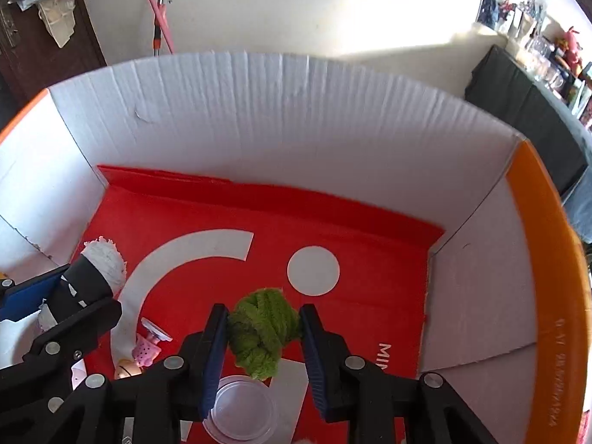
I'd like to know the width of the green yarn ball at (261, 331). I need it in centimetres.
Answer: 2.8 centimetres
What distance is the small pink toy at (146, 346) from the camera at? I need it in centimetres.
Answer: 12.8 centimetres
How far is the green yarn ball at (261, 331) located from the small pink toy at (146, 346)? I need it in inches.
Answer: 2.9 inches
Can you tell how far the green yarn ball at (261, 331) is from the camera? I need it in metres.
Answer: 0.100 metres
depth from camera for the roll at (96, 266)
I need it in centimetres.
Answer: 11.9 centimetres
